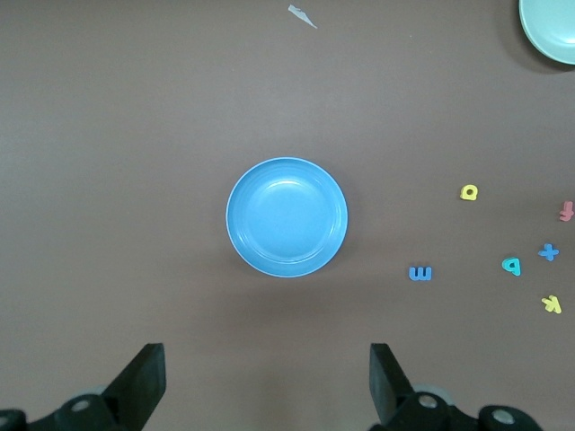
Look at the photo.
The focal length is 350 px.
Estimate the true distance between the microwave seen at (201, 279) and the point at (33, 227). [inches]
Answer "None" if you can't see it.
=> None
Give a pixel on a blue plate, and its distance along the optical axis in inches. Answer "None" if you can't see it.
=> (287, 217), 23.0 inches
